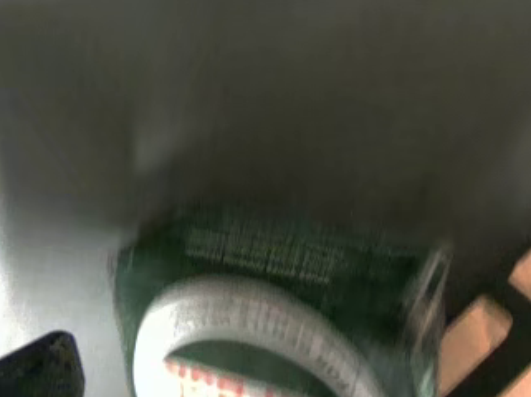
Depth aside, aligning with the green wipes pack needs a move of one centimetre to the left and one centimetre up.
